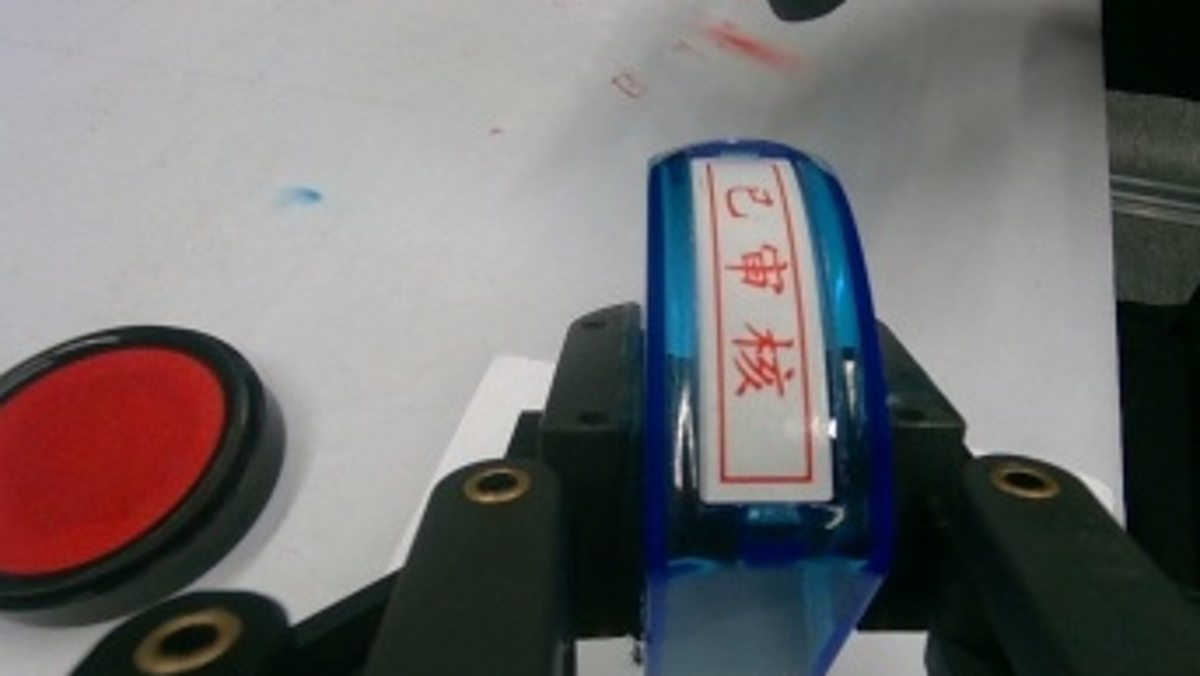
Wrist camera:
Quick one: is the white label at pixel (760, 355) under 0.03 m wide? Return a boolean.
true

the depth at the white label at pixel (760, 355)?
Somewhere near 7.6 cm.

